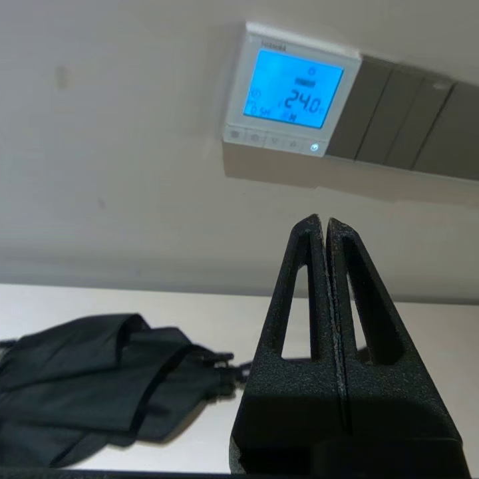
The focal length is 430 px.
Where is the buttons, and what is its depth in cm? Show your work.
Location: (274, 140)
Endpoints: (223, 132), (325, 149)
Apparent size = sqrt((325 - 223)^2 + (149 - 132)^2) = 103 px
True size: about 8.4 cm
Distance = focal length * true size / apparent size = 430 * 8.4 / 103 = 35.1 cm
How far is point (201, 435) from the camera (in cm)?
32.9
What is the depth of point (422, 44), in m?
0.32
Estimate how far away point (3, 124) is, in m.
0.30
